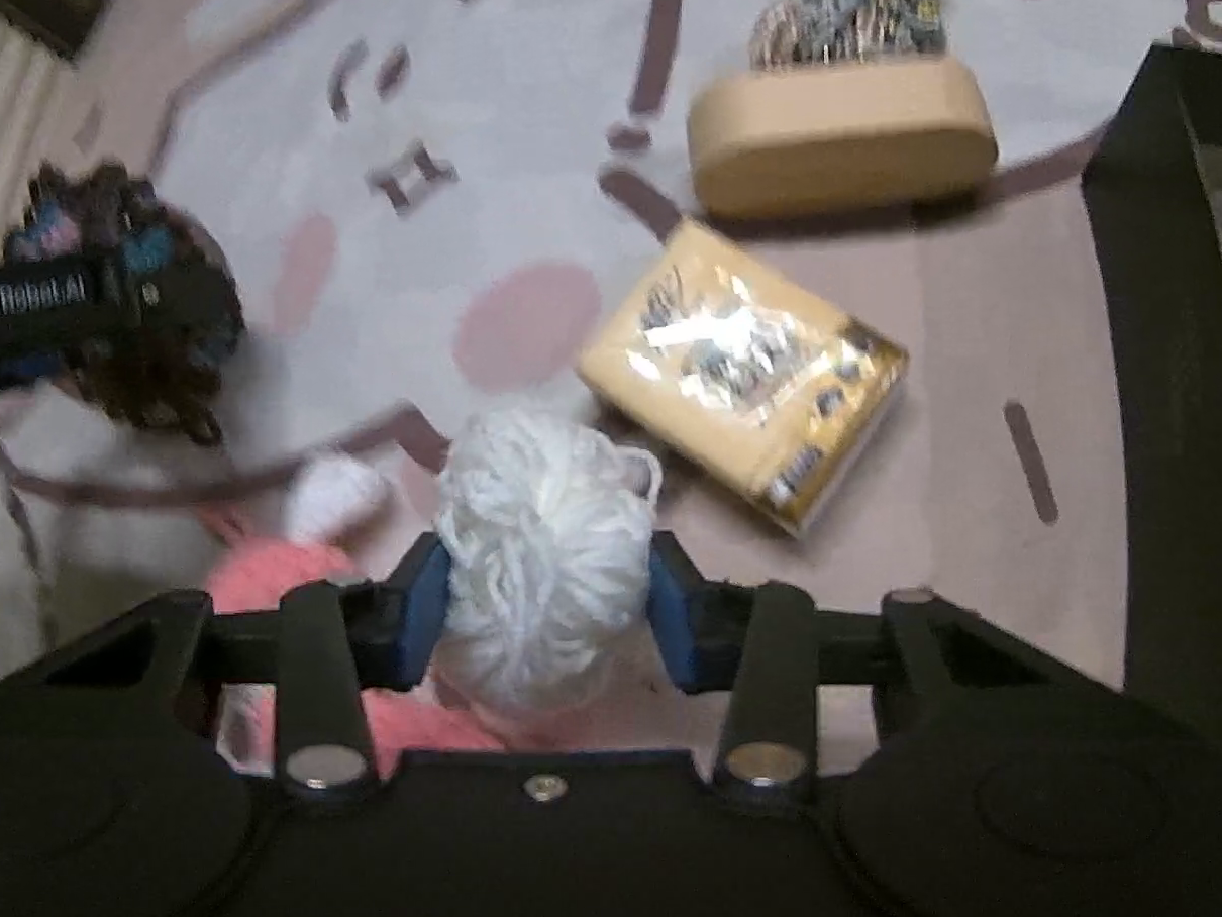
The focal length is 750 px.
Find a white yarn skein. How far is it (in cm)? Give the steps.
Position in the image: (544, 522)
Edge pixels: (450, 554), (647, 580)
Size in the image = √((647 − 450)² + (580 − 554)²) = 199 px
True size ≈ 3.4 cm
Distance = focal length × true size / size in the image = 750 × 3.4 / 199 = 12.8 cm
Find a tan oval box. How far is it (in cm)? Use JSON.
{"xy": [847, 135], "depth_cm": 18.0}
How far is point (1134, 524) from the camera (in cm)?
15.8
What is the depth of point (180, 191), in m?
0.313
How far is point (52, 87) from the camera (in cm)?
40.5
